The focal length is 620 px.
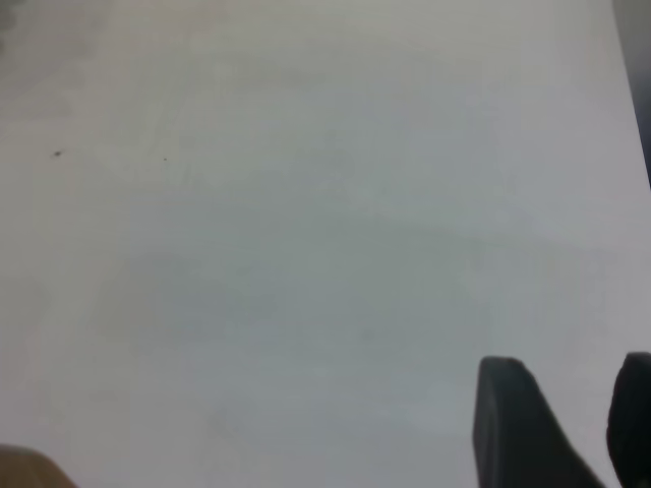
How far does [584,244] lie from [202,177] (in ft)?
1.059

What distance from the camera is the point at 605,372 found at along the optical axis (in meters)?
0.453

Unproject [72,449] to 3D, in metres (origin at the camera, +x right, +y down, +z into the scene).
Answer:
(-0.163, 0.133, 0.412)

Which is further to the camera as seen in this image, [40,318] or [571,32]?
[571,32]

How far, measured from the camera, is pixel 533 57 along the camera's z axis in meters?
0.626

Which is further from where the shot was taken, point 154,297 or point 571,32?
point 571,32

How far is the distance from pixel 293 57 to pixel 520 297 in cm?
31.9

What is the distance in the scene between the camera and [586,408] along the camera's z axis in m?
0.438

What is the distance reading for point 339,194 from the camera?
1.732 feet

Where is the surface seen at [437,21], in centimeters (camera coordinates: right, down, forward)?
(12.3, -23.7, 64.9)

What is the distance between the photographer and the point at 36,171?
530 mm

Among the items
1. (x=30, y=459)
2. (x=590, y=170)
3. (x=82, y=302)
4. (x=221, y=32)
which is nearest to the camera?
(x=30, y=459)

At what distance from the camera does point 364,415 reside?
0.430 m

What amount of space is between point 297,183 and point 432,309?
0.522ft

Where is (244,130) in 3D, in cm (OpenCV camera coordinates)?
(-6.8, -10.8, 56.2)

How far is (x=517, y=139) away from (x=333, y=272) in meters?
0.221

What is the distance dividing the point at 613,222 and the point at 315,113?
0.276 metres

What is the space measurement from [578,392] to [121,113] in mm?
446

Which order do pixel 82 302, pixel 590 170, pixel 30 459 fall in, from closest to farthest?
pixel 30 459 → pixel 82 302 → pixel 590 170

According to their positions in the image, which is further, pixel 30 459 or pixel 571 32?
pixel 571 32

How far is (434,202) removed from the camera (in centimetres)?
52.7

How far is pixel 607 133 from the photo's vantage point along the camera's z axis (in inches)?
22.63

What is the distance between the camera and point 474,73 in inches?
24.03
